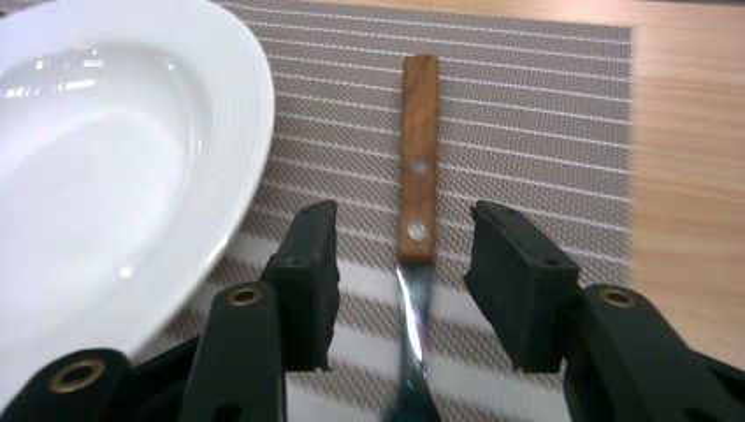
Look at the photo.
**Out of the wooden handle and the white plate, which is closer in?**
the wooden handle

